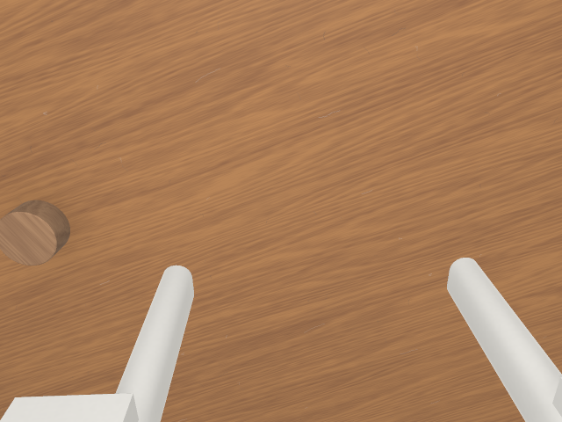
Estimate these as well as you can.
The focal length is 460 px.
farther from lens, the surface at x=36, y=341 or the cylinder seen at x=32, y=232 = The surface at x=36, y=341.
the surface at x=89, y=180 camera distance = 11.7 inches.
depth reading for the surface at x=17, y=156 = 11.5 inches.
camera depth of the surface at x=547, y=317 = 13.3 inches.
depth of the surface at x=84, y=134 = 11.3 inches.
